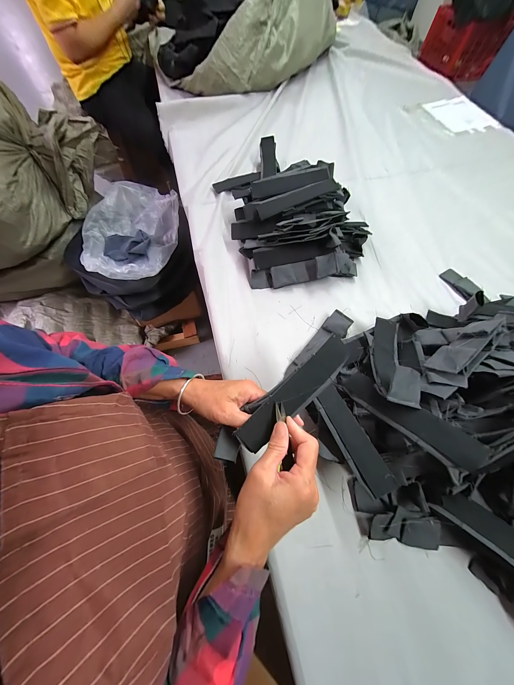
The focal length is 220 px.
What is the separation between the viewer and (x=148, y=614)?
16.0 centimetres

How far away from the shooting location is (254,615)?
0.235 metres

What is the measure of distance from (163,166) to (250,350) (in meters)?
1.324

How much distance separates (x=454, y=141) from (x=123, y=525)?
4.185 ft

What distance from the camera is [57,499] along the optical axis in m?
0.144

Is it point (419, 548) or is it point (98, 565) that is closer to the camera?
point (98, 565)

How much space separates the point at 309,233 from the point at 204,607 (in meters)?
0.556

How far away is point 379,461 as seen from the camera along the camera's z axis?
31.3 centimetres

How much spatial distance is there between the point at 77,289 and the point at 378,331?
1.461 m

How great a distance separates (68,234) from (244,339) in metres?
1.001

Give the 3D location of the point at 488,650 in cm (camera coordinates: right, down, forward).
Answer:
(31.5, 41.9, 30.1)

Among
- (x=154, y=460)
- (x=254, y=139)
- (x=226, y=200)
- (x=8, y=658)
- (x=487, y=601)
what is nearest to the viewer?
(x=8, y=658)

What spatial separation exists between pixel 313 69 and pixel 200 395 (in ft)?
4.639

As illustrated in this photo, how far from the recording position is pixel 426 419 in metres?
0.295

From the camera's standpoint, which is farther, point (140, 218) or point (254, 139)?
point (140, 218)

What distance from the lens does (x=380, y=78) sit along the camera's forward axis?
924 millimetres

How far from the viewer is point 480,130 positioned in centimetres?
78.9

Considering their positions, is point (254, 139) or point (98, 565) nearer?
point (98, 565)

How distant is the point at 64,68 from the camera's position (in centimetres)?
90.4

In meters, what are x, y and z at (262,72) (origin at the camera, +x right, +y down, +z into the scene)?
(0.018, -0.957, 0.782)

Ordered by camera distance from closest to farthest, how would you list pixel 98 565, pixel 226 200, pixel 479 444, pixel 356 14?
1. pixel 98 565
2. pixel 479 444
3. pixel 226 200
4. pixel 356 14

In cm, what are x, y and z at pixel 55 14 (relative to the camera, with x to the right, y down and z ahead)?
(-67.5, -110.0, 74.2)

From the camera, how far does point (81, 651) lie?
0.395 ft
